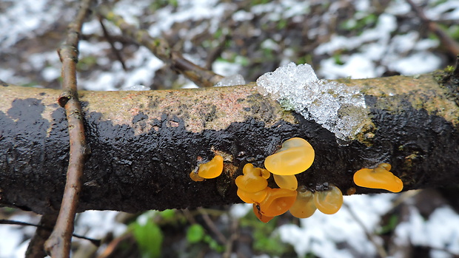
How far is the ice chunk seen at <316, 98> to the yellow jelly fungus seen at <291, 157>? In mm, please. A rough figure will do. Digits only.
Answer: 17
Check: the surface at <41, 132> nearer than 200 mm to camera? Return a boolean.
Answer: true
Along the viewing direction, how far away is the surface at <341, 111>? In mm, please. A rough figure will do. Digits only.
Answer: 87
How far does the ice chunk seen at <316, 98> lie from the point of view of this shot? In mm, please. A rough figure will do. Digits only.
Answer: 88
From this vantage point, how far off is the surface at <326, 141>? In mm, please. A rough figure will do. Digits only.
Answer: 87
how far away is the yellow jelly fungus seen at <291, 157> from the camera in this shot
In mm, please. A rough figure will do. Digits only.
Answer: 82
